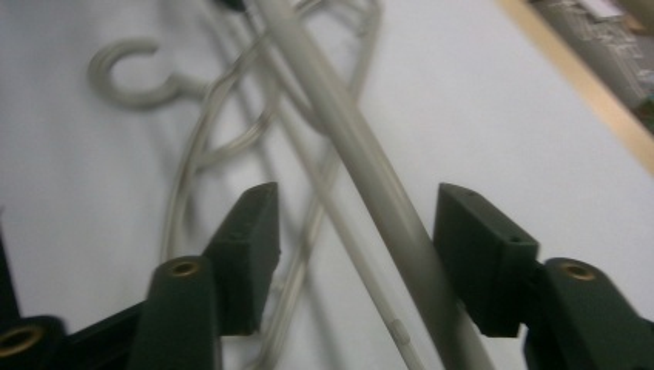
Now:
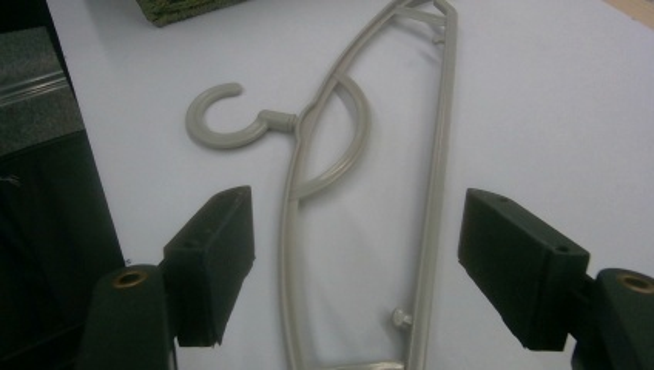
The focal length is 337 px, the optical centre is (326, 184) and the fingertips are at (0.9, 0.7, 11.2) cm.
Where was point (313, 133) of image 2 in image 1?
[223, 104]
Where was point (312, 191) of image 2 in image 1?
[212, 161]
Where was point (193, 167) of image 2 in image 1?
[92, 121]
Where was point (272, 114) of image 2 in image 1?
[184, 79]
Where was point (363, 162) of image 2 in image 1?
[265, 139]
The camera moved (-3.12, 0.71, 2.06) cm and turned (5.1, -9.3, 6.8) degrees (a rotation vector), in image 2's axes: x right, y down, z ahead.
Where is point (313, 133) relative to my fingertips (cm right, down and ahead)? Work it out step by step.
Same point in image 1: (223, 104)
Lens distortion: small
Corrected for the turn = (223, 104) rotated by (-5.1, 9.3, -6.8) degrees = (275, 146)
Disparity in x = 275 - 313 = -38 px
Pixels from centre = 275 - 326 = -51 px
Depth = (focal length · move right - pixels from centre · move ahead) / disparity = (337 · (-3.12) - (-51) · 2.06) / (-38) = (-1051.44 - (-105.06)) / (-38) = -946.38 / (-38) = 24.9 cm
Right of the camera = (x - centre x) · depth / focal length = (313 - 326) · 24.9 / 337 = -1.0 cm
Down from the camera = (y - centre y) · depth / focal length = (133 - 184) · 24.9 / 337 = -3.8 cm
Offset = (right, down, depth) - fingertips = (-1.0, -3.8, 24.9) - (0.9, 0.7, 11.2) = (-1.9, -4.5, 13.7) cm
Between the fingers? no
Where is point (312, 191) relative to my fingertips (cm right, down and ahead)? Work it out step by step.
Same point in image 1: (212, 161)
Lens distortion: small
Corrected for the turn = (212, 161) rotated by (-5.1, 9.3, -6.8) degrees = (270, 201)
Disparity in x = 270 - 312 = -42 px
Pixels from centre = 270 - 326 = -56 px
Depth = (focal length · move right - pixels from centre · move ahead) / disparity = (337 · (-3.12) - (-56) · 2.06) / (-42) = (-1051.44 - (-115.36)) / (-42) = -936.08 / (-42) = 22.3 cm
Right of the camera = (x - centre x) · depth / focal length = (312 - 326) · 22.3 / 337 = -0.9 cm
Down from the camera = (y - centre y) · depth / focal length = (191 - 184) · 22.3 / 337 = 0.5 cm
Offset = (right, down, depth) - fingertips = (-0.9, 0.5, 22.3) - (0.9, 0.7, 11.2) = (-1.8, -0.2, 11.1) cm
Between the fingers? no
